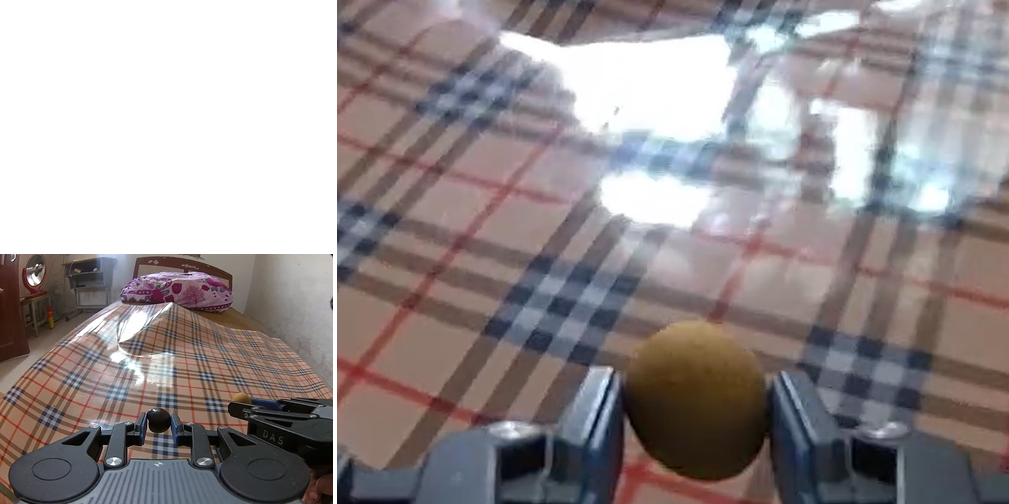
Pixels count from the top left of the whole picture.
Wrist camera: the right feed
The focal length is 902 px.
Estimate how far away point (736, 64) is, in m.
0.41
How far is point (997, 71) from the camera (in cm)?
39.7
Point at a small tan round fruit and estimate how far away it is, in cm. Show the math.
Location: (694, 414)
Endpoints: (696, 321), (696, 480)
Span in the image = 480 - 321 = 159 px
True span ≈ 2.4 cm
Distance = focal length * true span / span in the image = 902 * 2.4 / 159 = 13.6 cm
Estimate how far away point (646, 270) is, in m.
0.30
